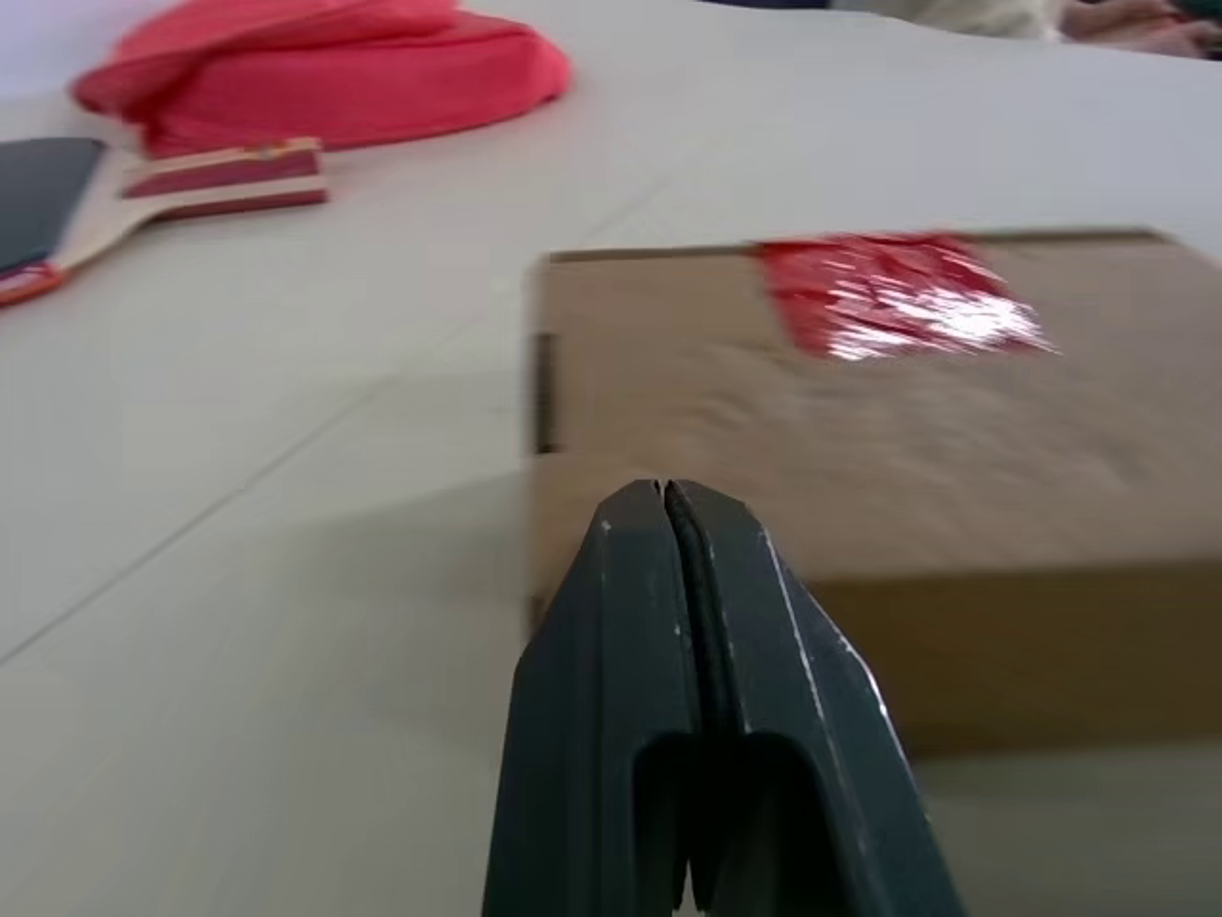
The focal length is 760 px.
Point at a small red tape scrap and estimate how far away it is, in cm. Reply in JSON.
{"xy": [860, 297], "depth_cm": 14.7}
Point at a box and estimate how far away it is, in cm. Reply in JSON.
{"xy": [999, 516], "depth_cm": 10.1}
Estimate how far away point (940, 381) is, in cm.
12.6
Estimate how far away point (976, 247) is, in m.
0.163
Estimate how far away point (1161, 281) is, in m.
0.147
